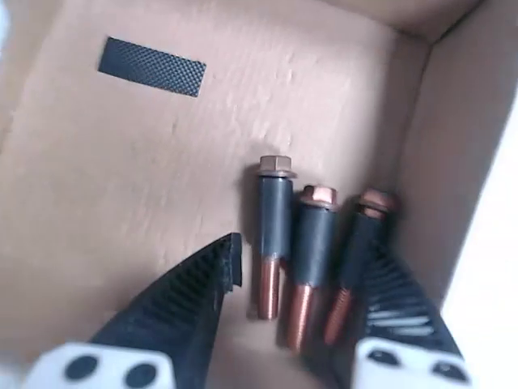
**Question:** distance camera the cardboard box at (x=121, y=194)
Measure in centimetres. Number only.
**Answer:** 17.2

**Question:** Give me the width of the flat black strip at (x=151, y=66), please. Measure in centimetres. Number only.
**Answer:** 1.7

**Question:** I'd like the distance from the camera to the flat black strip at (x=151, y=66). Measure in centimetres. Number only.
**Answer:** 17.5

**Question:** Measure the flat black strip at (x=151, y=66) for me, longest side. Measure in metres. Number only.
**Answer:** 0.049

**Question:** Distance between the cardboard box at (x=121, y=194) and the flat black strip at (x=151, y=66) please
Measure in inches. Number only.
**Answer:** 2.5

